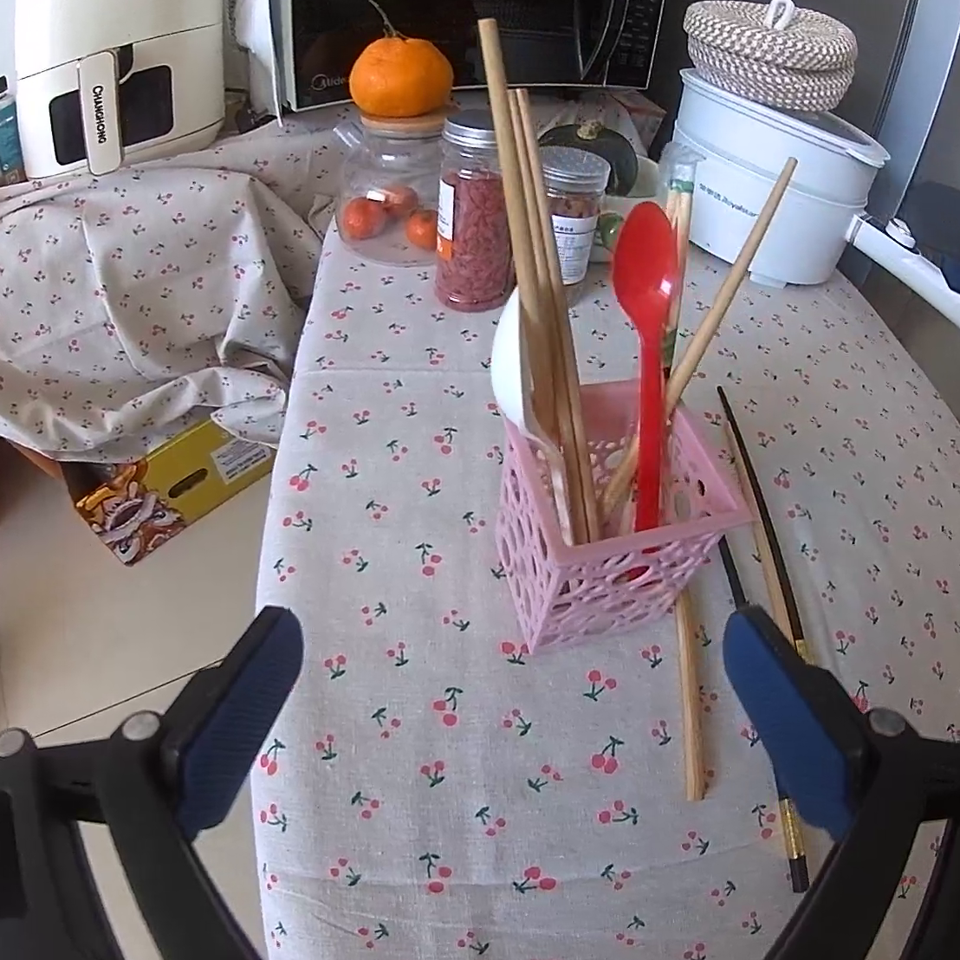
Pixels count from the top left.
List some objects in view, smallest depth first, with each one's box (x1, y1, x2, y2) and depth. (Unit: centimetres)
- white spoon: [490, 288, 571, 542], 17.0 cm
- wooden chopstick: [477, 18, 561, 442], 17.2 cm
- red spoon: [612, 202, 678, 531], 17.6 cm
- pink plastic basket: [496, 381, 751, 651], 19.3 cm
- wooden chopstick: [512, 88, 600, 542], 20.5 cm
- wooden chopstick: [600, 157, 797, 519], 21.7 cm
- wooden chopstick: [675, 587, 706, 801], 24.9 cm
- orange fruit: [349, 0, 454, 118], 31.0 cm
- glass jar: [540, 146, 612, 301], 32.4 cm
- glass jar: [435, 111, 514, 311], 36.5 cm
- orange fruit: [379, 185, 418, 217], 40.1 cm
- glass jar: [334, 112, 445, 266], 41.0 cm
- orange fruit: [339, 198, 388, 241], 41.5 cm
- orange fruit: [405, 210, 437, 250], 41.8 cm
- yellow cardboard box: [61, 419, 275, 565], 51.3 cm

